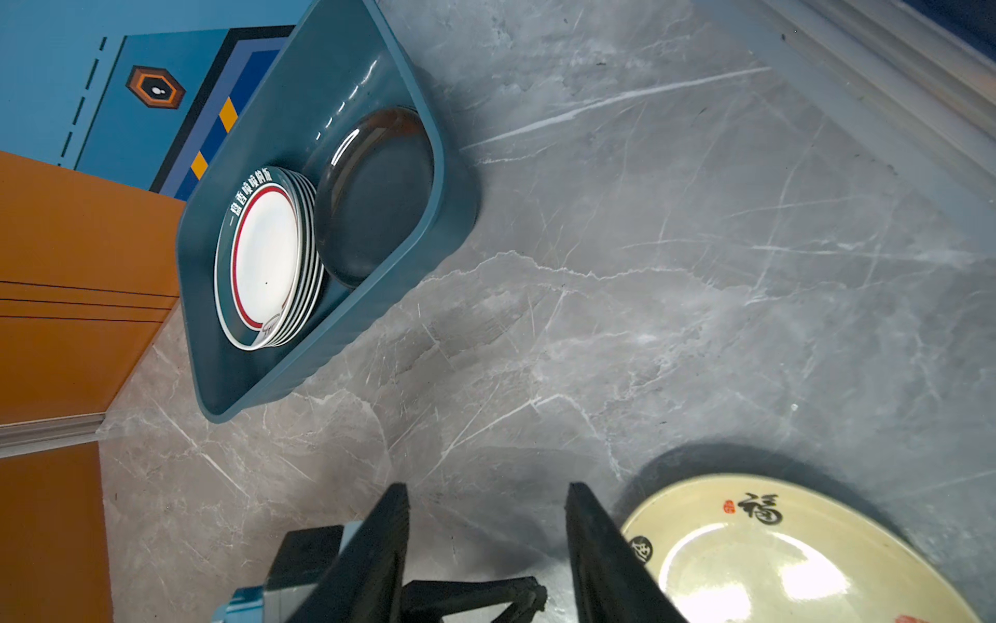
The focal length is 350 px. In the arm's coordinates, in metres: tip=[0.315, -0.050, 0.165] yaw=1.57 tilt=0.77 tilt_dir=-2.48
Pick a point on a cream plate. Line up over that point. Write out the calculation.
Cream plate: at (748, 548)
Where the gripper would land: (604, 409)
Gap right in the image ≈ 0.071 m
Gap up in the image ≈ -0.060 m
Image right, in the arm's axes = (cos(yaw), sin(yaw)) = (cos(1.57), sin(1.57)) = (0.001, 1.000)
Image up, in the arm's axes = (-sin(yaw), cos(yaw)) = (-1.000, 0.001)
Move = gap right × image right + gap up × image up = 0.071 × (0.001, 1.000) + (-0.060) × (-1.000, 0.001) = (0.060, 0.071) m
New position = tip + move = (0.315, -0.050) + (0.060, 0.071) = (0.375, 0.021) m
Length of the move = √(0.060² + 0.071²) = 0.093 m
Lined up before moving (within 0.02 m)? 0.093 ≥ 0.02, so no
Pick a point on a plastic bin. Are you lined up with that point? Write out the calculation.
Plastic bin: at (340, 74)
Where the gripper would land: (604, 409)
Gap right in the image ≈ -0.234 m
Gap up in the image ≈ 0.288 m
Image right, in the arm's axes = (cos(yaw), sin(yaw)) = (cos(1.57), sin(1.57)) = (0.001, 1.000)
Image up, in the arm's axes = (-sin(yaw), cos(yaw)) = (-1.000, 0.001)
Move = gap right × image right + gap up × image up = -0.234 × (0.001, 1.000) + 0.288 × (-1.000, 0.001) = (-0.288, -0.234) m
New position = tip + move = (0.315, -0.050) + (-0.288, -0.234) = (0.027, -0.284) m
Length of the move = √((-0.288)² + (-0.234)²) = 0.371 m
Lined up (within 0.02 m)? 0.371 ≥ 0.02, so no
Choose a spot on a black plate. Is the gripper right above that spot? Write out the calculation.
Black plate: at (375, 187)
Where the gripper would land: (604, 409)
Gap right in the image ≈ -0.189 m
Gap up in the image ≈ 0.172 m
Image right, in the arm's axes = (cos(yaw), sin(yaw)) = (cos(1.57), sin(1.57)) = (0.001, 1.000)
Image up, in the arm's axes = (-sin(yaw), cos(yaw)) = (-1.000, 0.001)
Move = gap right × image right + gap up × image up = -0.189 × (0.001, 1.000) + 0.172 × (-1.000, 0.001) = (-0.172, -0.189) m
New position = tip + move = (0.315, -0.050) + (-0.172, -0.189) = (0.143, -0.239) m
Length of the move = √((-0.172)² + (-0.189)²) = 0.256 m
Lined up (within 0.02 m)? 0.256 ≥ 0.02, so no
